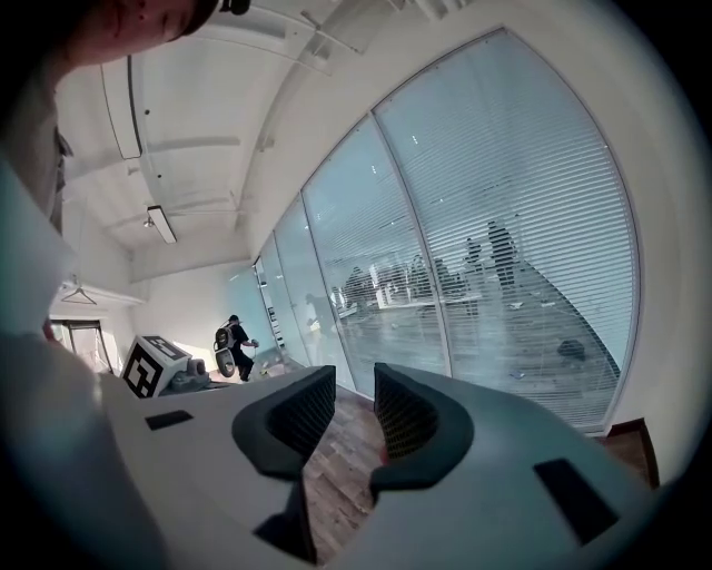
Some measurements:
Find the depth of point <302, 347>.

8.9 ft.

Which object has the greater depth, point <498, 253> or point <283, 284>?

Point <283, 284>.

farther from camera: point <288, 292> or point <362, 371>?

Point <288, 292>.

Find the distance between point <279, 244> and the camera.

8.2 ft.

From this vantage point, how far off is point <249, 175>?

8.1 ft.

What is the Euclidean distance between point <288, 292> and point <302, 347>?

3.2 ft.

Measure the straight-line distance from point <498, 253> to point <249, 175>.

12.0 ft.

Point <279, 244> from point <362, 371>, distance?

7.1 ft.

